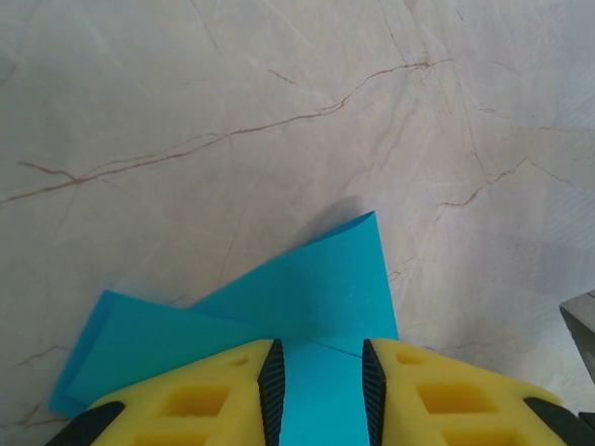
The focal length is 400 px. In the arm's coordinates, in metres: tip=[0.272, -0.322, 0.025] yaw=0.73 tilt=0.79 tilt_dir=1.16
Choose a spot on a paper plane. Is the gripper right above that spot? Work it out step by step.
Paper plane: pixel (315, 298)
Going straight down, the gripper lands at: (303, 348)
Error right in the picture ≈ 0.004 m
Error up in the picture ≈ 0.012 m
Picture right, in the arm's axes = (cos(yaw), sin(yaw)) = (cos(0.73), sin(0.73)) = (0.745, 0.667)
Picture up, in the arm's axes = (-sin(yaw), cos(yaw)) = (-0.667, 0.745)
Move = error right · picture right + error up · picture up = 0.004 · (0.745, 0.667) + 0.012 · (-0.667, 0.745) = (-0.005, 0.012) m
Goal = tip + move = (0.272, -0.322) + (-0.005, 0.012) = (0.267, -0.310) m
Distance to move = √((-0.005)² + 0.012²) = 0.013 m
Lined up (within 0.02 m)? 0.013 < 0.02, so yes
